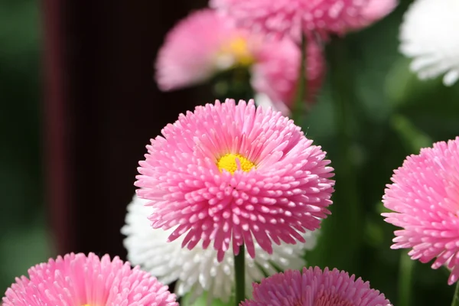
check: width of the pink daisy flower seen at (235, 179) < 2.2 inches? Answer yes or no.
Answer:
Yes
